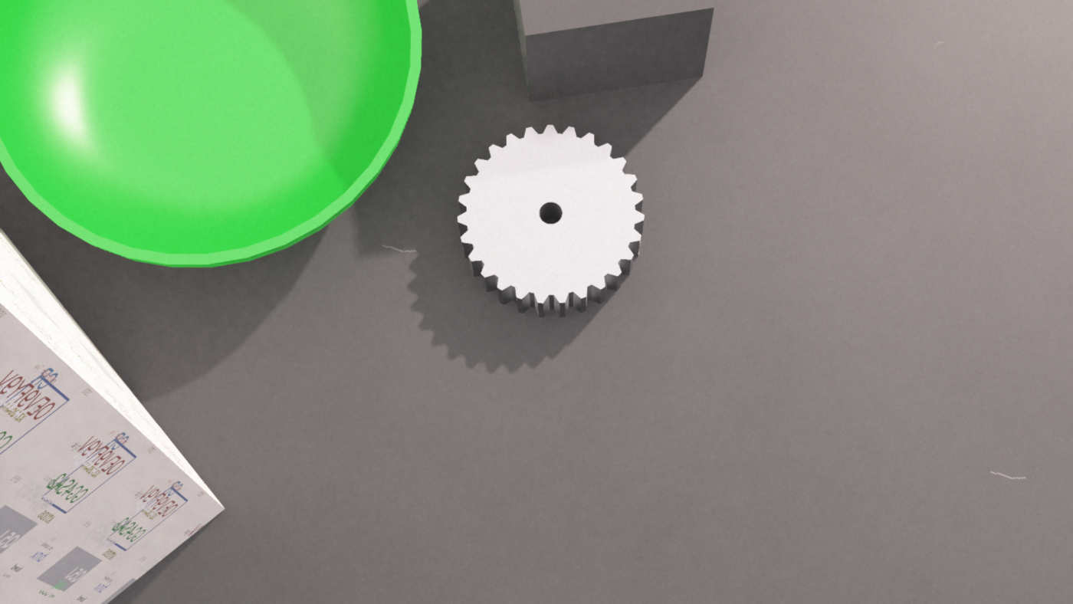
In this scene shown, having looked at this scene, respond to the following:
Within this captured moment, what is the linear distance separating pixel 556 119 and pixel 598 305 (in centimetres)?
5.9

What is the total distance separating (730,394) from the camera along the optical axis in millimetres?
583

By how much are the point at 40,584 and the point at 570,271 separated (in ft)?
0.56

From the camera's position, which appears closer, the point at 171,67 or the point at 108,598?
the point at 108,598

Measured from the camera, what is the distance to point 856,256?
59.3cm

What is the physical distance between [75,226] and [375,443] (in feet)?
0.34

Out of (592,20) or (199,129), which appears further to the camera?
(199,129)

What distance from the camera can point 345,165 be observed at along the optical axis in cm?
59.0

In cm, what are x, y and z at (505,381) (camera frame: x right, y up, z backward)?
(-0.9, -2.3, -58.6)

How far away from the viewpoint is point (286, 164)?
1.967 feet

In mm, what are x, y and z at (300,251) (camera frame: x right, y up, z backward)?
(-70, 15, -597)

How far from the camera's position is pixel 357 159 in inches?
23.15

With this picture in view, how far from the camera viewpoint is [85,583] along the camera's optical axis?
1.764 feet

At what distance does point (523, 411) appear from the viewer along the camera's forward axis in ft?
1.91

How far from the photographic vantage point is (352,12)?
60.4 centimetres

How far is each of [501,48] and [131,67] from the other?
0.366 ft

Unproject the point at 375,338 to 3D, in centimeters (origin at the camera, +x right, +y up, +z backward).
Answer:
(-4.7, -1.1, -59.0)

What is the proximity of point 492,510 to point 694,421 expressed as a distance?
0.208ft

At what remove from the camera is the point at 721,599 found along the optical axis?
568 mm
